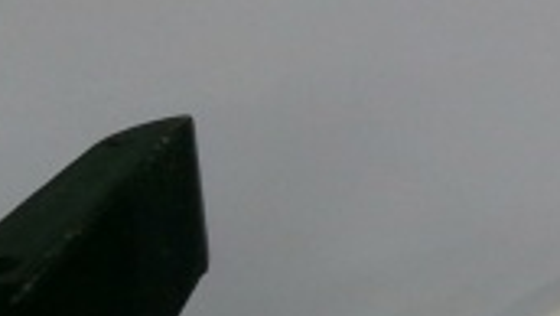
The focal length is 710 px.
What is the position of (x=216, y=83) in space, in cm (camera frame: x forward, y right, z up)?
(24.5, -2.0, 2.5)

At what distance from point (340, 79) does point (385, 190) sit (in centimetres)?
5.0

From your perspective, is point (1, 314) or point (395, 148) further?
point (395, 148)

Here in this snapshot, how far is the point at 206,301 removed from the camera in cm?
19.5

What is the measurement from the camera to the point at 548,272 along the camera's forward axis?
0.650 ft

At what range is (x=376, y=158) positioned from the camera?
22.5 centimetres

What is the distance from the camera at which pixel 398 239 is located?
20.6 centimetres

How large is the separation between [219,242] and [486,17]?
0.463ft

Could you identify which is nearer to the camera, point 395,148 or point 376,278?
point 376,278

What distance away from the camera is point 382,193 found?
0.217m

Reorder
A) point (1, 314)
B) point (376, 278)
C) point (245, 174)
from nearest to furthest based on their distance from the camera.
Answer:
point (1, 314) → point (376, 278) → point (245, 174)

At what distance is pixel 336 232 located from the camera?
0.681ft

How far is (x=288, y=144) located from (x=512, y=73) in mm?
90

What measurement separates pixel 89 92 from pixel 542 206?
0.148 meters

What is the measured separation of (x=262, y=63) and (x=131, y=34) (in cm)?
4.6

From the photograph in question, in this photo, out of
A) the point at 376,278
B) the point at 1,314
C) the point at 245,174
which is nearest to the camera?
the point at 1,314

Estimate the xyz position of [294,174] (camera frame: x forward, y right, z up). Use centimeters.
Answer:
(22.1, 0.5, -0.5)

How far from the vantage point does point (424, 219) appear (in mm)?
210

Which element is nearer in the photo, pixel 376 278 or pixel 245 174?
pixel 376 278

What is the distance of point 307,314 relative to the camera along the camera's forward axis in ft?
0.629

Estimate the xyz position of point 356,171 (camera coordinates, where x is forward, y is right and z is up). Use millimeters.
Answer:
(222, 24, -4)

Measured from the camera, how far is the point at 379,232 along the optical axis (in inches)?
8.17

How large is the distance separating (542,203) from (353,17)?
0.103 metres
